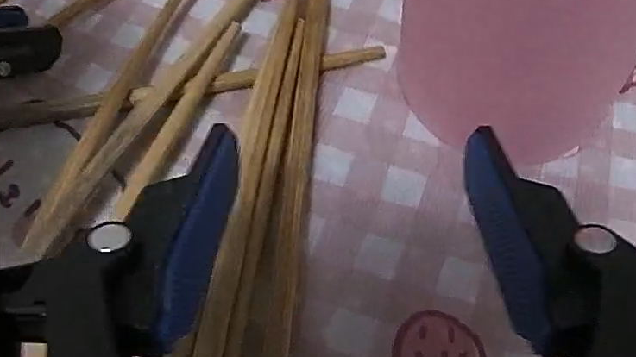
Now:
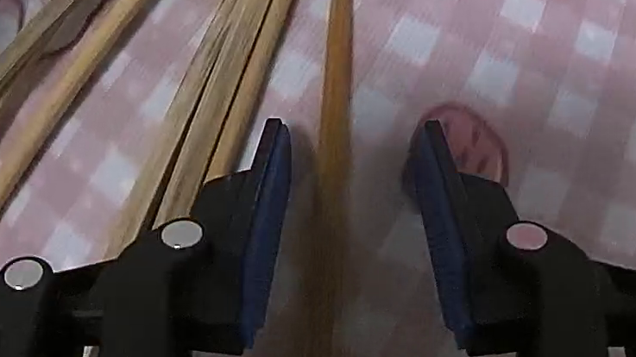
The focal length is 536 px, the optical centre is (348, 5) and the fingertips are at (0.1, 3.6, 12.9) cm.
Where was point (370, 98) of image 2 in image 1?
[348, 318]
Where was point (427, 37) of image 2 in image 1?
[392, 252]
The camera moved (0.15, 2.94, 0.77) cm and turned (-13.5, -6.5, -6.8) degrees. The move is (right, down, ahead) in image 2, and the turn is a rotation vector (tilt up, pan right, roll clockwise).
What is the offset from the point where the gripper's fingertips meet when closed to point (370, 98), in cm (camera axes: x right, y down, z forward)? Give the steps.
Match in image 1: (348, 318)
Lens distortion: too large to triangulate
Depth by eye ≈ 13.6 cm
Right of the camera = (x − centre x) × depth ÷ focal length = (370 − 348) × 13.6 ÷ 536 = 0.6 cm
Down from the camera = (y − centre y) × depth ÷ focal length = (98 − 5) × 13.6 ÷ 536 = 2.4 cm
Offset = (right, down, depth) − fingertips = (0.6, 2.4, 13.6) − (0.1, 3.6, 12.9) = (0.5, -1.2, 0.7) cm
Would the fingertips close on that exact spot? maybe
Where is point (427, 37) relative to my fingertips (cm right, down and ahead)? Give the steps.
Match in image 1: (392, 252)
Lens distortion: too large to triangulate
Depth by eye ≈ 14.6 cm
Right of the camera = (x − centre x) × depth ÷ focal length = (427 − 348) × 14.6 ÷ 536 = 2.2 cm
Down from the camera = (y − centre y) × depth ÷ focal length = (37 − 5) × 14.6 ÷ 536 = 0.9 cm
Offset = (right, down, depth) − fingertips = (2.2, 0.9, 14.6) − (0.1, 3.6, 12.9) = (2.1, -2.7, 1.7) cm
Would the fingertips close on that exact spot? no
